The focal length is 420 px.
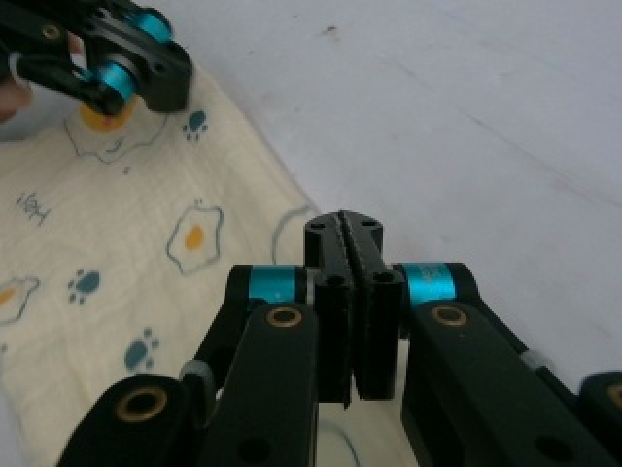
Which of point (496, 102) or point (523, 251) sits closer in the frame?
point (523, 251)

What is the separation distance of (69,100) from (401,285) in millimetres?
258

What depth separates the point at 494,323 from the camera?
74 millimetres

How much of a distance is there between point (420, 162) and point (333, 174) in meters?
0.03

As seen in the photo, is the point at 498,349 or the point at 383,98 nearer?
the point at 498,349

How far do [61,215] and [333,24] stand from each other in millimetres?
166

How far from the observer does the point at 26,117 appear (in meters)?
0.26

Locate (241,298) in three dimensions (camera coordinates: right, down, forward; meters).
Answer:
(-0.013, 0.013, 0.082)

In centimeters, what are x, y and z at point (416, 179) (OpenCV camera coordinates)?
(3.9, -2.0, 15.8)

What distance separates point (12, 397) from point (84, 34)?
143 millimetres

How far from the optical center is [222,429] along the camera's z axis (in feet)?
0.16

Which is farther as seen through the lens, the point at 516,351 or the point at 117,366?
the point at 117,366

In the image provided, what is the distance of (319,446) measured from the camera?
12.4 centimetres

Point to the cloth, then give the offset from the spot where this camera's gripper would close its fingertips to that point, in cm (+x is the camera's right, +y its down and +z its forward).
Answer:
[107,263], offset (-9.3, 0.7, 6.9)

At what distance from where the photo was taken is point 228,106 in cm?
20.4

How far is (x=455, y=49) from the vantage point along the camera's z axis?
0.18 metres

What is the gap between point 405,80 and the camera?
182mm

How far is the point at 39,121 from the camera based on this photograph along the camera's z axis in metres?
0.25
